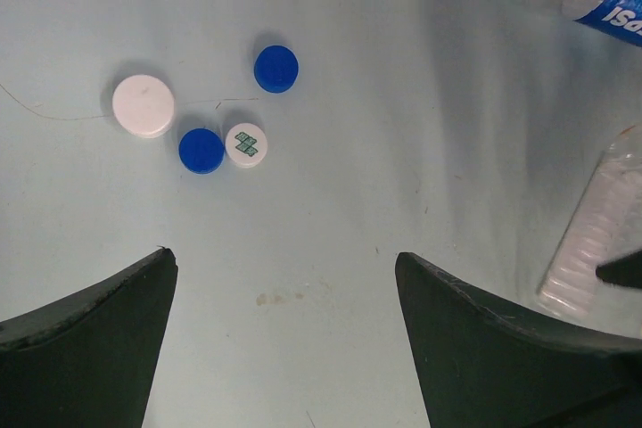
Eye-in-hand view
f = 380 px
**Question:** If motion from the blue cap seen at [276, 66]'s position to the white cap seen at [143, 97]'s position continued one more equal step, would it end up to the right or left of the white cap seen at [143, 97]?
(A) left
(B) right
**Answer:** A

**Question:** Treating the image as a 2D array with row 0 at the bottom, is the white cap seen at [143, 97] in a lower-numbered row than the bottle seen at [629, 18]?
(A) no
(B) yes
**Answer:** B

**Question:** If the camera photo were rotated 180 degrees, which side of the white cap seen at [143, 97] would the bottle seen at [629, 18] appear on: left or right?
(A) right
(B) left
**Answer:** B

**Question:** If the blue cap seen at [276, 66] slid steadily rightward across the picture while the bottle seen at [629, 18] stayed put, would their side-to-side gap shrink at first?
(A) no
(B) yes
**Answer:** B

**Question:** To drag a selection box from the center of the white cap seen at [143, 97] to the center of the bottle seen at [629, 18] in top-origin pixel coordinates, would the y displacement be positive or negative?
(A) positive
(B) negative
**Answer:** B

